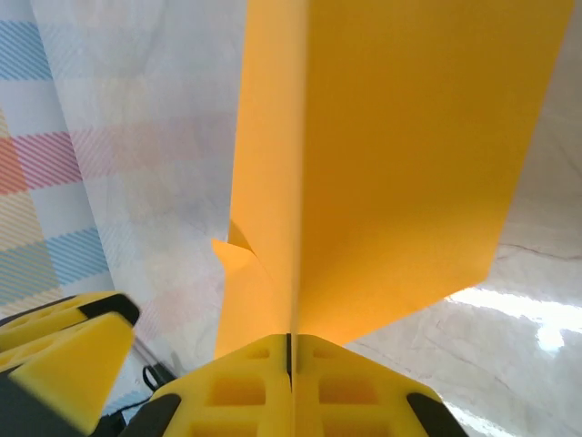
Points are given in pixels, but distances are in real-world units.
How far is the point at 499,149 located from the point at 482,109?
13mm

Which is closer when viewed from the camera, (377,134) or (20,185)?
(377,134)

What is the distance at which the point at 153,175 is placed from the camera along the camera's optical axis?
1.089 feet

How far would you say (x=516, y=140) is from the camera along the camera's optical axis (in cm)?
9.9

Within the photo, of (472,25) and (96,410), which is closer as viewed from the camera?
(472,25)

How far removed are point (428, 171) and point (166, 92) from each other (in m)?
0.219

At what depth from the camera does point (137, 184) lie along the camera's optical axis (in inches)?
14.79

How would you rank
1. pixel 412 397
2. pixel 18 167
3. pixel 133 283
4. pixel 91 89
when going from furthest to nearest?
pixel 18 167, pixel 133 283, pixel 91 89, pixel 412 397

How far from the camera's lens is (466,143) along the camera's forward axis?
0.333ft

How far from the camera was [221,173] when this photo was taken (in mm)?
234

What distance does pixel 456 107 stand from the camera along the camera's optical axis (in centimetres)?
9.8

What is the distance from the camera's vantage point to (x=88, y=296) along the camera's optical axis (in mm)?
180

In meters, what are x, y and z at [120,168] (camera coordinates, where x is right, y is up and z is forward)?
(-0.192, 0.059, 0.410)

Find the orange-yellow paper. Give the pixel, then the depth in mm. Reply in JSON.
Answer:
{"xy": [400, 136], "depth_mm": 105}

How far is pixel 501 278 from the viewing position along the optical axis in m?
0.115

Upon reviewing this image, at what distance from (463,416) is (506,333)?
0.046 meters

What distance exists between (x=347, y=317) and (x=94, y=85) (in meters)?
0.402

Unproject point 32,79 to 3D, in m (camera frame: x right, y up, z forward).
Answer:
(-0.419, 0.231, 0.583)
